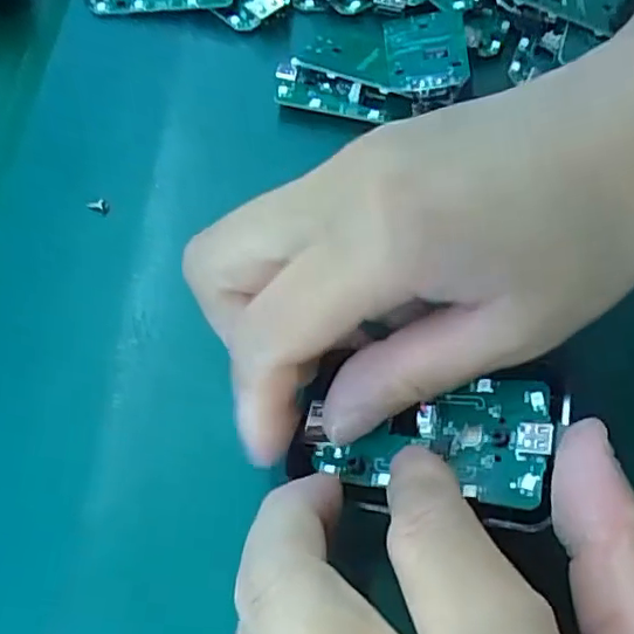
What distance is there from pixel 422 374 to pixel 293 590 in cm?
6.1

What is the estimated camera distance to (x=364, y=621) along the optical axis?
110 millimetres

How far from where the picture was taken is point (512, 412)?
158 mm

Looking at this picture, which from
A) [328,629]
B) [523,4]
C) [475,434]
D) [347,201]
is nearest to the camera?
[328,629]

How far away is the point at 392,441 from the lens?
0.549ft

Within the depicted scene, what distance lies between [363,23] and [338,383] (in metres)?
0.180

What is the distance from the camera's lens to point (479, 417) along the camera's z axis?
0.161 meters

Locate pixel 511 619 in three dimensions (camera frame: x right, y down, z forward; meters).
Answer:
(0.030, 0.047, 0.098)

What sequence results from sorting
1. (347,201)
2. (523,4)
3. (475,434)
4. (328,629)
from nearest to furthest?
(328,629), (347,201), (475,434), (523,4)

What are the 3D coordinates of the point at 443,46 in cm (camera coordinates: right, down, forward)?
(4.9, -10.5, 25.2)

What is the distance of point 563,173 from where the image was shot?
13.5 centimetres

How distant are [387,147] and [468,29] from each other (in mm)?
154

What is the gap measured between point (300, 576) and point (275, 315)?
54 millimetres

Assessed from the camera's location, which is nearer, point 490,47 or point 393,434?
point 393,434

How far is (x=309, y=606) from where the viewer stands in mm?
108

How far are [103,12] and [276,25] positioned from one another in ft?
0.233

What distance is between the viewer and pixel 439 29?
0.260 metres

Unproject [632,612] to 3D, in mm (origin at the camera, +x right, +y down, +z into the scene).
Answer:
(59, 55, 117)

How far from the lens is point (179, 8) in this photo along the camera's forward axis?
27.0 centimetres

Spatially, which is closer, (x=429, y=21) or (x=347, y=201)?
(x=347, y=201)

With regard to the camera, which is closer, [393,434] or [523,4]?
[393,434]

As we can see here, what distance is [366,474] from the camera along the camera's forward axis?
0.543ft

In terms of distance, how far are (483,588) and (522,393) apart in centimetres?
6.6
